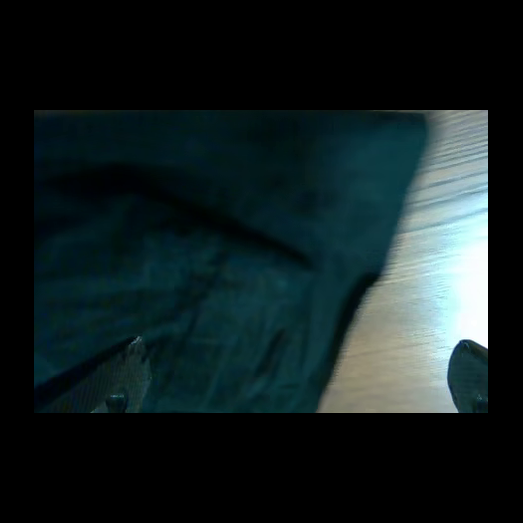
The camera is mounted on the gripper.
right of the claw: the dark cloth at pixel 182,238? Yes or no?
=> no
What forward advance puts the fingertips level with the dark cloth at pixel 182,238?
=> Around 100 millimetres to go.
